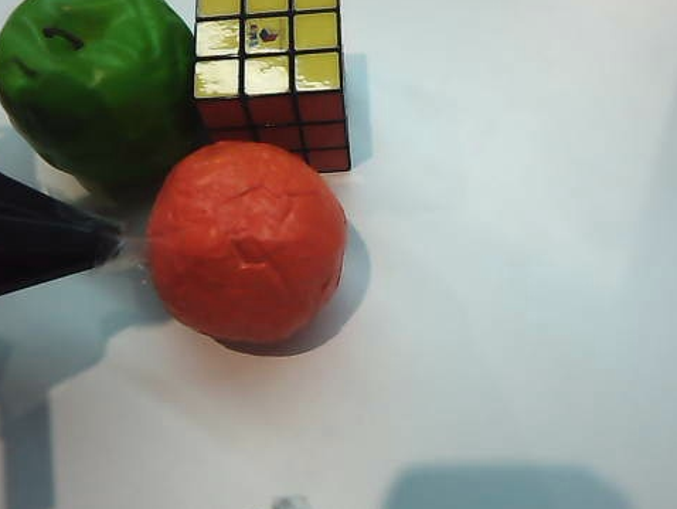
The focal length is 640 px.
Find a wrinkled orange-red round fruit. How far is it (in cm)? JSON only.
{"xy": [247, 224], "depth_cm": 20.4}
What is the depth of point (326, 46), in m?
0.244
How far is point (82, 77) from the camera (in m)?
0.231
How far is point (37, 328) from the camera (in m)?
0.273
